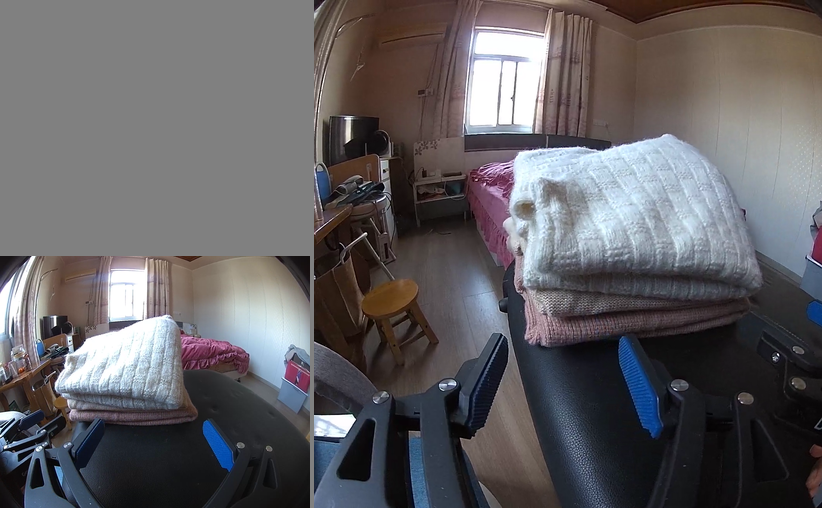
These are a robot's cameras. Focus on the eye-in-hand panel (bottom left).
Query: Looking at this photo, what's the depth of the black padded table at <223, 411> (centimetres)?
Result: Around 26.6 centimetres.
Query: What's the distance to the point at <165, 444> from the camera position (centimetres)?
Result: Approximately 19.9 centimetres.
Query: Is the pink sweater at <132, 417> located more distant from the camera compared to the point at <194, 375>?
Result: No.
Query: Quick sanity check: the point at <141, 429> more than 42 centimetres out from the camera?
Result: No.
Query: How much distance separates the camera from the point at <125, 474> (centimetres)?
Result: It's roughly 14.2 centimetres from the lens.
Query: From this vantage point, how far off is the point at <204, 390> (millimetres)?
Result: 361 millimetres or so.
